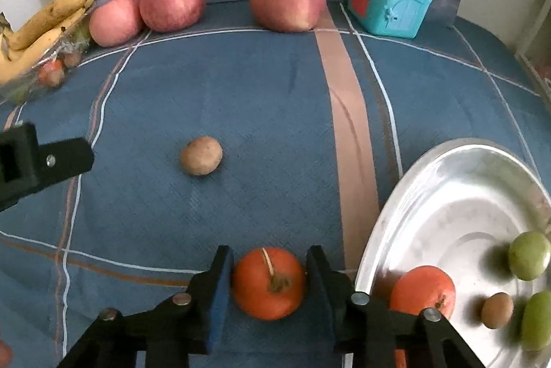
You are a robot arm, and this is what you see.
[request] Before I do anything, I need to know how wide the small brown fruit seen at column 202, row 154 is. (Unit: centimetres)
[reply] about 2.6 centimetres
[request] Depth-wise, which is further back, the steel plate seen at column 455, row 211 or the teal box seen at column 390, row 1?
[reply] the teal box
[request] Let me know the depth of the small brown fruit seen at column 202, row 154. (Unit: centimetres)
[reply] about 13.8 centimetres
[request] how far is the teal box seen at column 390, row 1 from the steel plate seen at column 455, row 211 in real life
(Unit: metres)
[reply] about 0.200 metres
